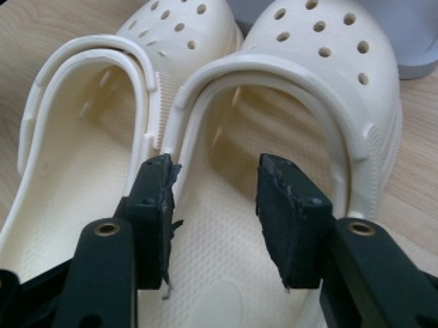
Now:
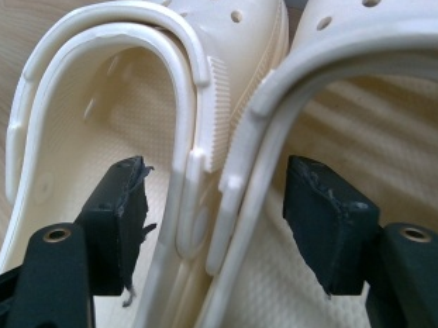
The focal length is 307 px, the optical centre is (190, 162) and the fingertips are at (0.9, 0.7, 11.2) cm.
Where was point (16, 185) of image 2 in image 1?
[25, 161]
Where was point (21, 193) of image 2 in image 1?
[29, 167]
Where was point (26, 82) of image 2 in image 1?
[37, 87]
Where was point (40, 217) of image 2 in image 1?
[41, 189]
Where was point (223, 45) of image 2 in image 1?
[176, 65]
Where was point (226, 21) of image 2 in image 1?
[183, 48]
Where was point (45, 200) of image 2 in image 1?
[46, 175]
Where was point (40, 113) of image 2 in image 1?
[45, 109]
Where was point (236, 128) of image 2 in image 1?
[168, 117]
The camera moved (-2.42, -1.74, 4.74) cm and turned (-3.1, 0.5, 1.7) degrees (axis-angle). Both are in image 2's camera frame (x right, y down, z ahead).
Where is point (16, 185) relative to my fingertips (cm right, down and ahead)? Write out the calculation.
In image 1: (25, 161)
Lens distortion: small
Corrected for the turn = (25, 161) rotated by (3.1, -0.5, -1.7) degrees = (21, 149)
Shift in y = 149 - 185 = -36 px
Pixels from centre = 149 - 162 = -13 px
Depth = (focal length × move down - pixels from centre × move ahead) / shift = (307 × (-1.74) - (-13) × 4.74) / (-36) = (-534.18 - (-61.62)) / (-36) = -472.56 / (-36) = 13.1 cm
Right of the camera = (x - centre x) × depth / focal length = (16 - 190) × 13.1 / 307 = -7.4 cm
Down from the camera = (y - centre y) × depth / focal length = (185 - 162) × 13.1 / 307 = 1.0 cm
Offset = (right, down, depth) - fingertips = (-7.4, 1.0, 13.1) - (0.9, 0.7, 11.2) = (-8.3, 0.3, 1.9) cm
Would closing now pinch that exact spot? no
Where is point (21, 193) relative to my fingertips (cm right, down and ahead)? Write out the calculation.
In image 1: (29, 167)
Lens distortion: small
Corrected for the turn = (29, 167) rotated by (3.1, -0.5, -1.7) degrees = (26, 155)
Shift in y = 155 - 193 = -38 px
Pixels from centre = 155 - 162 = -7 px
Depth = (focal length × move down - pixels from centre × move ahead) / shift = (307 × (-1.74) - (-7) × 4.74) / (-38) = (-534.18 - (-33.18)) / (-38) = -501 / (-38) = 13.2 cm
Right of the camera = (x - centre x) × depth / focal length = (21 - 190) × 13.2 / 307 = -7.3 cm
Down from the camera = (y - centre y) × depth / focal length = (193 - 162) × 13.2 / 307 = 1.3 cm
Offset = (right, down, depth) - fingertips = (-7.3, 1.3, 13.2) - (0.9, 0.7, 11.2) = (-8.2, 0.6, 2.0) cm
Would closing now pinch that exact spot? no
